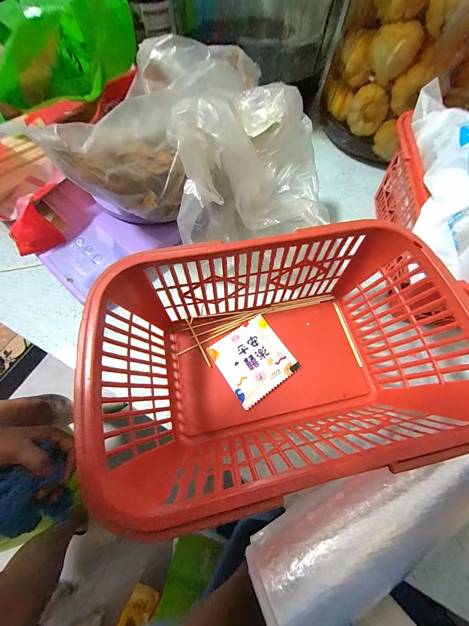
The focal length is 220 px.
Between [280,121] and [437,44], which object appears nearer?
[280,121]

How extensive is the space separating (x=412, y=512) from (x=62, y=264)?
326 millimetres

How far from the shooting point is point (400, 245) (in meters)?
0.156

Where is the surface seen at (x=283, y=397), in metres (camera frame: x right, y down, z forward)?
(0.041, 0.070, 0.185)

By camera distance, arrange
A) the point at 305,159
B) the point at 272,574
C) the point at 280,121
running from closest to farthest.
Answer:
the point at 272,574 → the point at 280,121 → the point at 305,159

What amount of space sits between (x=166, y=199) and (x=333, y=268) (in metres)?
0.154

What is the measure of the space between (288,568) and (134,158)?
0.277 metres

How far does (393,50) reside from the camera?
222 mm

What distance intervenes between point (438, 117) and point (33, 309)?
396 mm

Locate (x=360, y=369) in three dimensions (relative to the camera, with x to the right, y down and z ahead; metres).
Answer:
(0.112, 0.050, 0.198)

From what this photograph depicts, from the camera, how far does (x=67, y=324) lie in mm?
209

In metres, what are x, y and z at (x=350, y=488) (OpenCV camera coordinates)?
(0.074, 0.111, 0.140)

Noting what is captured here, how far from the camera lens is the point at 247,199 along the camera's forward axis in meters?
0.173

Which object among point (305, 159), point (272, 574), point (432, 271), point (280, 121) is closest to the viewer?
point (272, 574)

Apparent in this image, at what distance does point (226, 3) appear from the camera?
245mm

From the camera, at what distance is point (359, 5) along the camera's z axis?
0.775 ft

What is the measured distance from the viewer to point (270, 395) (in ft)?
0.607

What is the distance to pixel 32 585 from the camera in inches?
15.48

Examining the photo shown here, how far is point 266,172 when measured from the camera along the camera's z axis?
0.186 meters

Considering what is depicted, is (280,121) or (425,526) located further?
(280,121)

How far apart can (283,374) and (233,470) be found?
8.1 centimetres

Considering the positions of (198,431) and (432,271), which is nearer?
(432,271)

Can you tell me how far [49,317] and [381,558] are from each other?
30.1 centimetres
